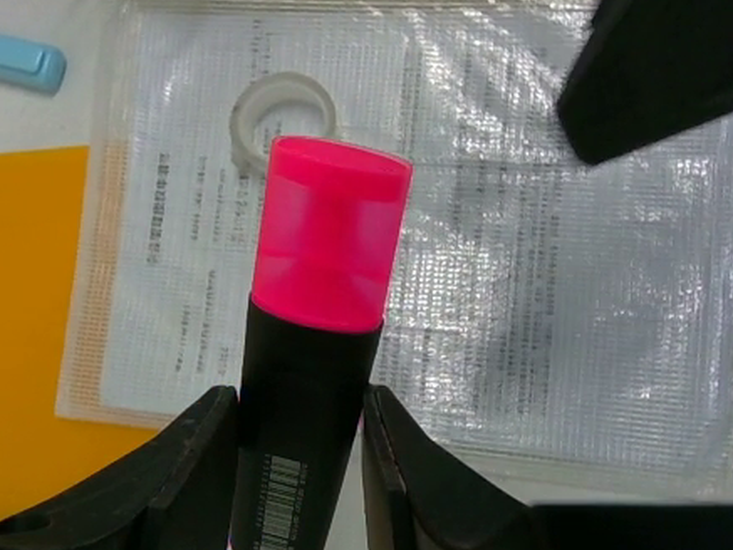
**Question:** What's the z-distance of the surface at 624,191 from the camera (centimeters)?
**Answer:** 31.4 cm

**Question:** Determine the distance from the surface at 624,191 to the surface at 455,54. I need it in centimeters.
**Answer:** 10.5 cm

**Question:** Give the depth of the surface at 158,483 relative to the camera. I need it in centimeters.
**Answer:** 8.7 cm

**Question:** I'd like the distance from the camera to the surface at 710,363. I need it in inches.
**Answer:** 11.7 in

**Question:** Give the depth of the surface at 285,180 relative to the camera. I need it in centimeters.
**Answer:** 11.8 cm

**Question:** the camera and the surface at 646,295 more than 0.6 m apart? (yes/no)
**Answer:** No

